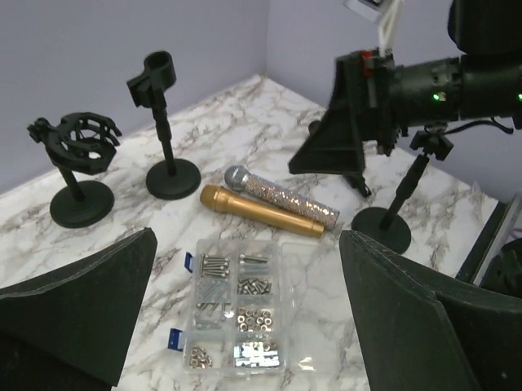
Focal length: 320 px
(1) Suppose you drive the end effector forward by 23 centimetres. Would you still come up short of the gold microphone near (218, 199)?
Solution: Yep
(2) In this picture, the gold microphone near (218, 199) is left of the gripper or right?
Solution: Left
